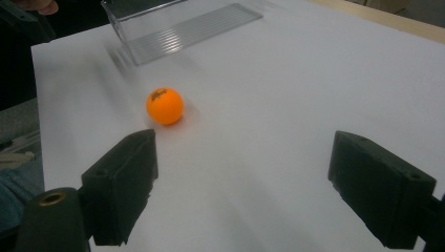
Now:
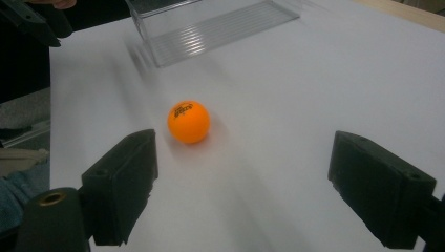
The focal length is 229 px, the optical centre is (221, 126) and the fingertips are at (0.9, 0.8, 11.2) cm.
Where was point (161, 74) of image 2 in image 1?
[140, 71]
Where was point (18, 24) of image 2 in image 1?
[13, 24]
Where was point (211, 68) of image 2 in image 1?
[186, 64]
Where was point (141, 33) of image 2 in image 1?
[119, 36]
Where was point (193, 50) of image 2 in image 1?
[169, 50]
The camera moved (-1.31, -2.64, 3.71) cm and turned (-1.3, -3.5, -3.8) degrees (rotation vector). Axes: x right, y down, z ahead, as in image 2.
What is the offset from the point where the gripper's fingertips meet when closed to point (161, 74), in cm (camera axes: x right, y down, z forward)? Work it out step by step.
Same point in image 1: (140, 71)
Lens distortion: small
Without the rotation = (140, 71) rotated by (1.3, 3.5, 3.8) degrees = (159, 62)
Disparity in y = 62 − 74 = -12 px
Pixels from centre = 62 − 126 = -64 px
Depth = (focal length × move down − pixels from centre × move ahead) ÷ disparity = (229 × (-2.64) − (-64) × 3.71) ÷ (-12) = (-604.56 − (-237.44)) ÷ (-12) = -367.12 ÷ (-12) = 30.6 cm
Right of the camera ≈ -8.2 cm
Down from the camera ≈ -7.1 cm
From the fingertips = (right, down, depth) − fingertips = (-8.2, -7.1, 30.6) − (0.9, 0.8, 11.2) = (-9.1, -7.9, 19.4) cm
Would closing now pinch that exact spot? no
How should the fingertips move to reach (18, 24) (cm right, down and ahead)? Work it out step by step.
Same point in image 1: (13, 24)
Lens distortion: small
Without the rotation = (13, 24) rotated by (1.3, 3.5, 3.8) degrees = (42, 10)
Disparity in x = 42 − 18 = 24 px
Pixels from centre = 42 − 221 = -179 px
Depth = (focal length × move right − pixels from centre × move ahead) ÷ disparity = (229 × (-1.31) − (-179) × 3.71) ÷ 24 = (-299.99 − (-664.09)) ÷ 24 = 364.1 ÷ 24 = 15.2 cm
Right of the camera = (x − centre x) × depth ÷ focal length = (18 − 221) × 15.2 ÷ 229 = -13.5 cm
Down from the camera = (y − centre y) × depth ÷ focal length = (24 − 126) × 15.2 ÷ 229 = -6.8 cm
From the fingertips = (right, down, depth) − fingertips = (-13.5, -6.8, 15.2) − (0.9, 0.8, 11.2) = (-14.4, -7.6, 4.0) cm
Would closing now pinch that exact spot? no
